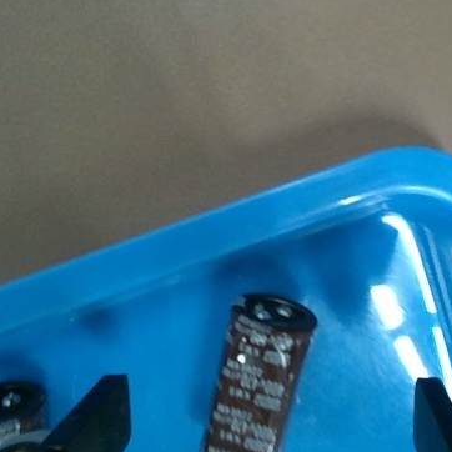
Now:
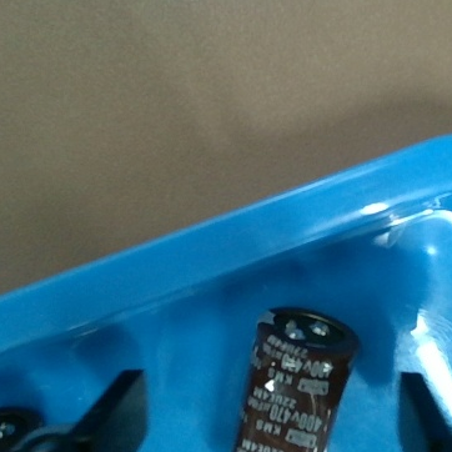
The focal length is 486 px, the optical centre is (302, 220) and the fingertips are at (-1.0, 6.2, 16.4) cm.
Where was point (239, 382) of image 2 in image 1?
[216, 353]
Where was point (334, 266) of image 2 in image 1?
[295, 257]
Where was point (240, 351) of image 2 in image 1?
[217, 330]
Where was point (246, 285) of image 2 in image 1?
[222, 272]
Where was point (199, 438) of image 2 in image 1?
[182, 405]
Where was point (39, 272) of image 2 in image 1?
[39, 263]
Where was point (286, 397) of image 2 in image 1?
[254, 367]
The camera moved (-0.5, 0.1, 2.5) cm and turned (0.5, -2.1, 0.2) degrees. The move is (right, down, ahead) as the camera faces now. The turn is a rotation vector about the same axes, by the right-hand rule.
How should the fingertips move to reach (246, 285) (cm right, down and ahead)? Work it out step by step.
In image 1: (222, 272)
Lens distortion: small
Without the rotation = (222, 272) rotated by (-0.5, 2.1, -0.2) degrees = (240, 276)
Parallax in y = 276 − 285 = -9 px, too small to triangulate
Depth ≈ 14.9 cm
Right of the camera = (x − centre x) × depth ÷ focal length = (246 − 302) × 14.9 ÷ 486 = -1.7 cm
Down from the camera = (y − centre y) × depth ÷ focal length = (285 − 220) × 14.9 ÷ 486 = 2.0 cm
From the fingertips = (right, down, depth) − fingertips = (-1.7, 2.0, 14.9) − (-1.0, 6.2, 16.4) = (-0.7, -4.2, -1.5) cm
Would closing now pinch that exact spot? no
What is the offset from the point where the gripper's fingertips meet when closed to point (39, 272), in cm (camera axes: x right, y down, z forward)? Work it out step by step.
In image 1: (39, 263)
Lens distortion: small
Without the rotation = (39, 263) rotated by (-0.5, 2.1, -0.2) degrees = (62, 267)
Parallax in x = 62 − 39 = 23 px
Pixels from centre = 62 − 302 = -240 px
Depth = (focal length × move right − pixels from centre × move ahead) ÷ parallax = (486 × (-0.5) − (-240) × 2.5) ÷ 23 = (-243 − (-600)) ÷ 23 = 357 ÷ 23 = 15.5 cm
Right of the camera = (x − centre x) × depth ÷ focal length = (39 − 302) × 15.5 ÷ 486 = -8.4 cm
Down from the camera = (y − centre y) × depth ÷ focal length = (272 − 220) × 15.5 ÷ 486 = 1.7 cm
From the fingertips = (right, down, depth) − fingertips = (-8.4, 1.7, 15.5) − (-1.0, 6.2, 16.4) = (-7.4, -4.5, -0.9) cm
Would closing now pinch that exact spot? no
